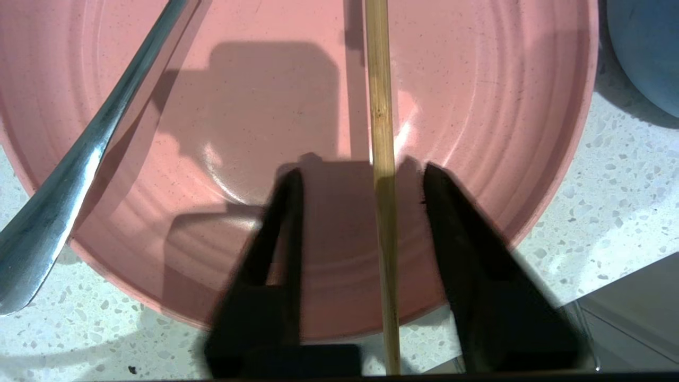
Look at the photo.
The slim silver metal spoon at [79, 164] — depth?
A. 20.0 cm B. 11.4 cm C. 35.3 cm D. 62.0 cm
B

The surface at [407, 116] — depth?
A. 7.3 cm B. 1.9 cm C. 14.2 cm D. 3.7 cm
C

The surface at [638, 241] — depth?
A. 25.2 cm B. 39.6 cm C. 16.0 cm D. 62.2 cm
C

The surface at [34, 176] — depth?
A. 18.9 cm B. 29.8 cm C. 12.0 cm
C

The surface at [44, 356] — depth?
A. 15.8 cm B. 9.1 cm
A

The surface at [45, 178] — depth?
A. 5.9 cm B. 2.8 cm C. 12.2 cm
C

